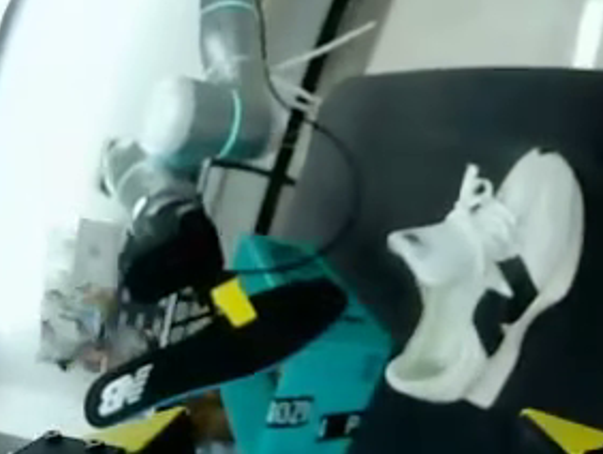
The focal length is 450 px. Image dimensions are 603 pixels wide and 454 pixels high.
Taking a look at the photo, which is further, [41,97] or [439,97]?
[41,97]

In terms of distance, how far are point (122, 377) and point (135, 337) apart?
308.4 cm

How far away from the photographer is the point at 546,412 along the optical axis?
37.4cm

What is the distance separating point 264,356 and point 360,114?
655 mm

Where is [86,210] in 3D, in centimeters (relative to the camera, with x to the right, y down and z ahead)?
(-156.9, -12.9, 302.7)

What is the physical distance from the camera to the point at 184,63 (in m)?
2.96

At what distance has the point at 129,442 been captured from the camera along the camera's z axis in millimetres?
86

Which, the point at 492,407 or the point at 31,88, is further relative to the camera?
the point at 31,88

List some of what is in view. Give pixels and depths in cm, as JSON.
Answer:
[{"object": "teal box", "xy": [304, 403], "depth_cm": 61.1}, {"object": "sneaker", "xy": [497, 279], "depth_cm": 39.7}, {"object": "held insole", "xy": [219, 343], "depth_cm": 37.6}]

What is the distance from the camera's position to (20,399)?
3.09 m

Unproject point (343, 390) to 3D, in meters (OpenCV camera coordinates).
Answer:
(0.057, 0.239, 0.627)

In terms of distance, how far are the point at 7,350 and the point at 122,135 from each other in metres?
2.03

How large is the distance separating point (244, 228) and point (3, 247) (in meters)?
1.95

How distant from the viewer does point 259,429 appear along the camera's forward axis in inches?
29.97

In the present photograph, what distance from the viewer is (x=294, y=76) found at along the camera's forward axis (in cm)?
333.2

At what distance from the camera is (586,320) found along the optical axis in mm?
361

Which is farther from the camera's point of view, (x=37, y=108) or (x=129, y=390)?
(x=37, y=108)

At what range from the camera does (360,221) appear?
805mm
